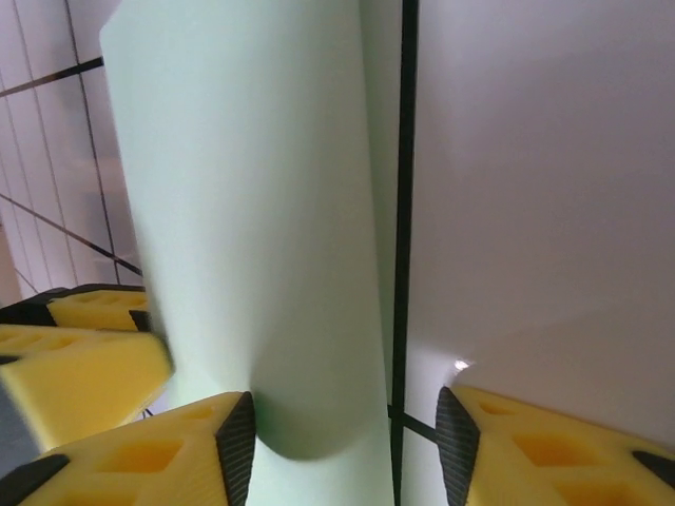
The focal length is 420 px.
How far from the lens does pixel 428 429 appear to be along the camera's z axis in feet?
0.329

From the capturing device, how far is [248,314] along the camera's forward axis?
97 mm

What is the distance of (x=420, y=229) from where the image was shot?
88 millimetres

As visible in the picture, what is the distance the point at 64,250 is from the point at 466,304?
33.6 centimetres

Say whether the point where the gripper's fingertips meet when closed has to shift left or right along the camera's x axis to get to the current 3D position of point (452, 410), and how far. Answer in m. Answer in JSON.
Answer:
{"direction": "right", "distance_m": 0.021}

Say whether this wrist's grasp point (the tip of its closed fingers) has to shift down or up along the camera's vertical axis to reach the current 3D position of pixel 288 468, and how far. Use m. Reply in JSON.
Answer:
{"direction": "down", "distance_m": 0.018}

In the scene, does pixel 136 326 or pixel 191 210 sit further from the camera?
pixel 136 326

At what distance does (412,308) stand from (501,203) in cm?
3.2

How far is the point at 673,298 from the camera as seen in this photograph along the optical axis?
0.060 metres

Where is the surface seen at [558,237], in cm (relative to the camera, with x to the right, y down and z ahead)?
(3.7, -0.3, 7.0)

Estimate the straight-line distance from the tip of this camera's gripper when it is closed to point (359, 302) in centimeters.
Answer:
2.5

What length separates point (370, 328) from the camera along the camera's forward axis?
0.095 meters

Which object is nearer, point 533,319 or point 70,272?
point 533,319

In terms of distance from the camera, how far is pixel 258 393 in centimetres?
10.0

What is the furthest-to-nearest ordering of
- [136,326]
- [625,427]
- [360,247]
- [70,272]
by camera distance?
[70,272]
[136,326]
[360,247]
[625,427]

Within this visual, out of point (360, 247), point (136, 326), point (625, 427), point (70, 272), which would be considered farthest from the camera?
point (70, 272)

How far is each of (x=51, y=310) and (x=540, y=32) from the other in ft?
0.586

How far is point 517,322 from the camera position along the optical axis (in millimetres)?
78

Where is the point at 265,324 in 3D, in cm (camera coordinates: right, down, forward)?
(-1.6, 1.5, 9.5)

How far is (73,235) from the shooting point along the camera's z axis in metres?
0.293

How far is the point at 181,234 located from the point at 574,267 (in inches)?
3.56

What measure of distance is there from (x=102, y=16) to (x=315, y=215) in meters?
0.159

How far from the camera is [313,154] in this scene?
8.2 cm

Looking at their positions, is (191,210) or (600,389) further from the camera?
(191,210)

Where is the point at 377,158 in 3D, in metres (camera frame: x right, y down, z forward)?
(0.009, -0.022, 0.092)

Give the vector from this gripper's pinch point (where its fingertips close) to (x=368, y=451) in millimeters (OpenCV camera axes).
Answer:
(6, 13, 9)

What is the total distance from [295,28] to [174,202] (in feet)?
0.181
